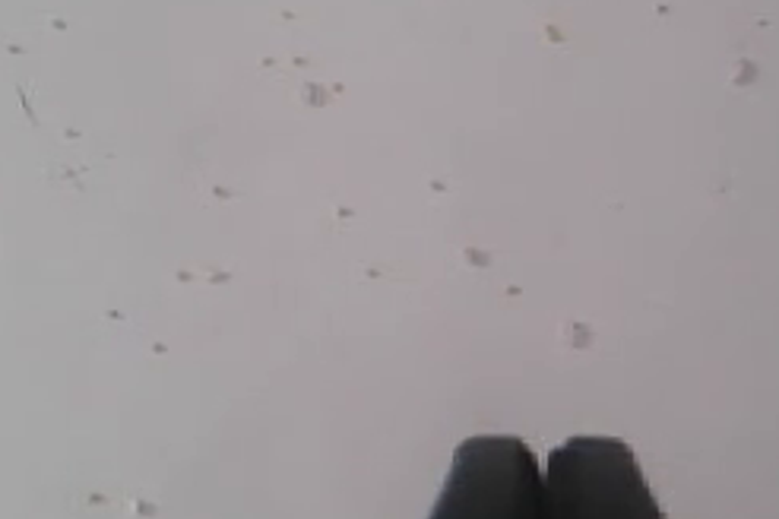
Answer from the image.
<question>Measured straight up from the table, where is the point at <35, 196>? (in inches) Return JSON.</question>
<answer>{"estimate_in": 0.0}</answer>
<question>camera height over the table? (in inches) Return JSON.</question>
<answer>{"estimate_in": 11.2}</answer>
